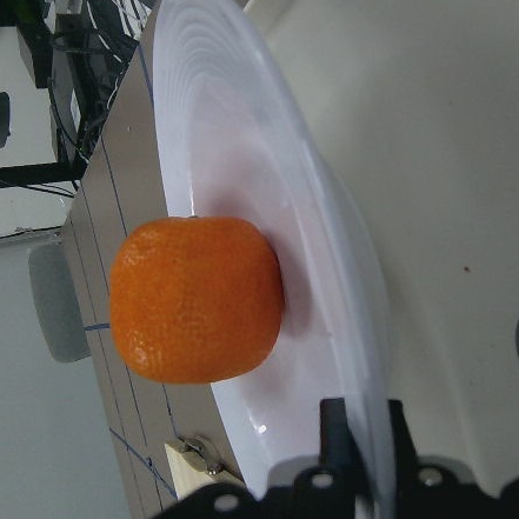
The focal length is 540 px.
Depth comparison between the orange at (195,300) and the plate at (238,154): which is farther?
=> The plate.
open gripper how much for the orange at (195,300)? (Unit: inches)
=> 2.5 inches.
